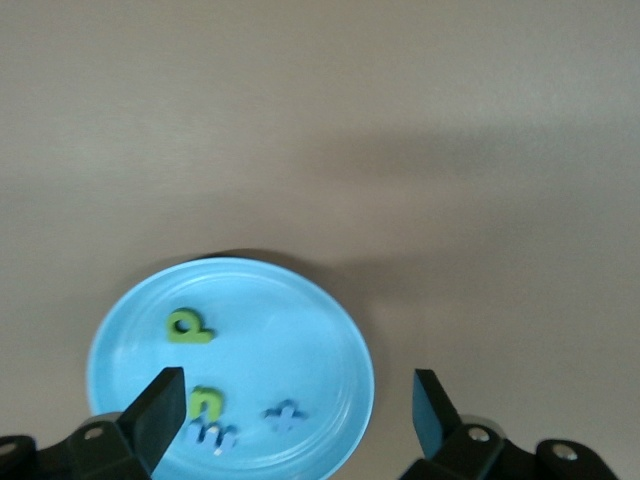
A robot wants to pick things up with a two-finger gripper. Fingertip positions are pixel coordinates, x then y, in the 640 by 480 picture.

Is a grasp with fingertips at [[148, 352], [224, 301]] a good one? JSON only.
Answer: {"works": true}

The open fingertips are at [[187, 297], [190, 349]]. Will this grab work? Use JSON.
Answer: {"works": true}

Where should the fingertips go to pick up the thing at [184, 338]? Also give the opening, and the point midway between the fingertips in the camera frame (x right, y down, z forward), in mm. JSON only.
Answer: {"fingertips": [[188, 293], [192, 352]], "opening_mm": 46, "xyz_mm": [-96, 57, 279]}

